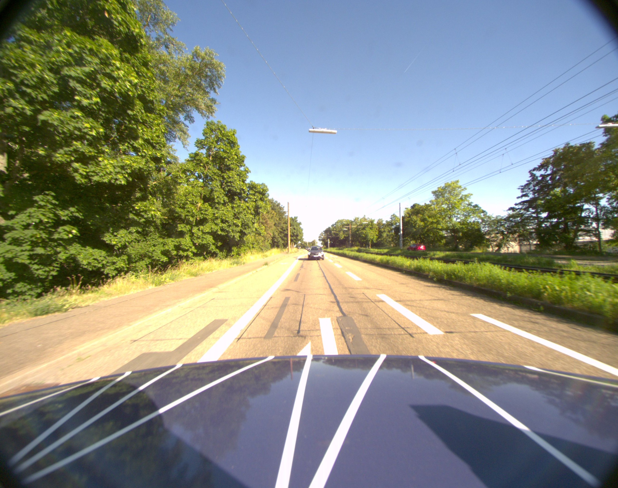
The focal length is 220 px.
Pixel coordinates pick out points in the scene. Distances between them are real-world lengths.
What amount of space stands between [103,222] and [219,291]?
5848 mm

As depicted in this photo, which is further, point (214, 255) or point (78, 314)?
point (214, 255)

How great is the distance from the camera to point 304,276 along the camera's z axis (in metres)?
12.1

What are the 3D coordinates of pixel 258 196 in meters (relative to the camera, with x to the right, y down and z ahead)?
(-4.79, -4.54, 19.94)

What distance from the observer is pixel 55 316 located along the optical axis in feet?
17.4

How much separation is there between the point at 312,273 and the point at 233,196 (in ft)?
36.0

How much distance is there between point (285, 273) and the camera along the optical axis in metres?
13.5

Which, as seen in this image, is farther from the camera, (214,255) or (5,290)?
(214,255)

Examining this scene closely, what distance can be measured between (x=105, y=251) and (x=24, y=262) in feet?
12.0

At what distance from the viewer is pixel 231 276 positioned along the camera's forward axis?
12.3m

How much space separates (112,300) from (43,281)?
2.42m

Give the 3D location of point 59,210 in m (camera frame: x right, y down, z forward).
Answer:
(-9.16, -1.31, 7.92)

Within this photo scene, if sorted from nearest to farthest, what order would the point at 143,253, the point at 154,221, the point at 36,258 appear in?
the point at 36,258 < the point at 154,221 < the point at 143,253

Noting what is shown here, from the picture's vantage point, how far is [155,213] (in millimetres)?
10418

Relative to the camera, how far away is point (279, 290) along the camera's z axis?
853 centimetres

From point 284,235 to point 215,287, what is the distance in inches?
1775

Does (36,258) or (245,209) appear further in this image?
(245,209)

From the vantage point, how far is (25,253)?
6422 millimetres

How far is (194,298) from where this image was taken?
7131 millimetres

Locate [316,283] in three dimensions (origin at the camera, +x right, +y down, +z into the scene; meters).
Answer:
(0.27, 1.66, 9.69)

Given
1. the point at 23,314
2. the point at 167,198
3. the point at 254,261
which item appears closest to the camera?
the point at 23,314

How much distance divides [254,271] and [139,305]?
8.00 metres

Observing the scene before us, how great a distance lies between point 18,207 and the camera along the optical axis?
283 inches
